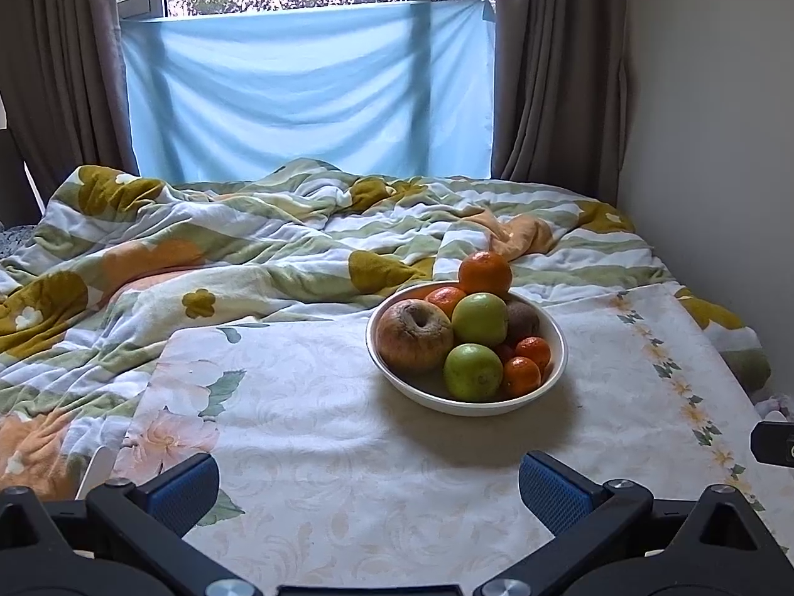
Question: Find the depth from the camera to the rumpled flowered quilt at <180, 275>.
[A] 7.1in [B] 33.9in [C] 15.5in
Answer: B

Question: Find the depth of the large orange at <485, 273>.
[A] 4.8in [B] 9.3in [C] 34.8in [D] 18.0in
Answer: D

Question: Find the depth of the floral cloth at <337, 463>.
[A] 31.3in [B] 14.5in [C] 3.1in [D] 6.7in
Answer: B

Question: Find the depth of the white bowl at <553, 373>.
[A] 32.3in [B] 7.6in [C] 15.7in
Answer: C

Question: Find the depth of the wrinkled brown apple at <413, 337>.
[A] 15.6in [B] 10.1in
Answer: A

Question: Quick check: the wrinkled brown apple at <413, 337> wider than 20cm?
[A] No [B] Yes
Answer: A

